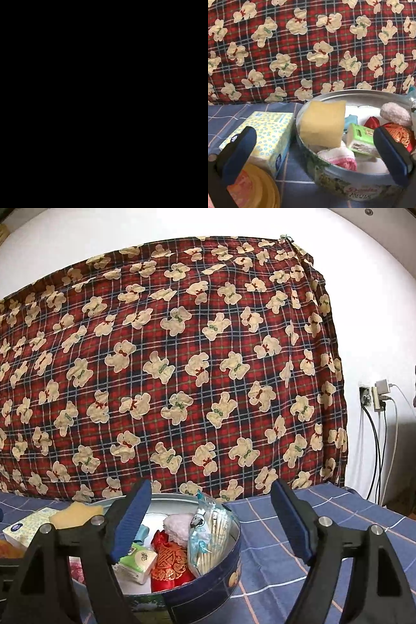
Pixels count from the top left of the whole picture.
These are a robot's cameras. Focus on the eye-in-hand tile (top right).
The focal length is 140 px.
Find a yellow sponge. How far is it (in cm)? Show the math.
Position in the image: (322, 124)
Endpoints: (299, 122), (344, 125)
Apparent size = √((344 − 299)² + (125 − 122)²) = 45 px
Actual size ≈ 5.8 cm
Distance from the camera = focal length × actual size / apparent size = 140 × 5.8 / 45 = 18.0 cm
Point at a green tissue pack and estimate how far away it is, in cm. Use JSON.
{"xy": [361, 139], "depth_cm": 17.0}
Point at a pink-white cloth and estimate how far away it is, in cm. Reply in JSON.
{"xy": [339, 157], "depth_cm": 15.6}
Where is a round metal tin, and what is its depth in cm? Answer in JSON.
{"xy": [364, 185], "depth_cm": 11.8}
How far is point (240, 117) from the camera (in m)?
0.353
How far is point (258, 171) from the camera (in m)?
0.135
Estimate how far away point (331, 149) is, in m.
0.176
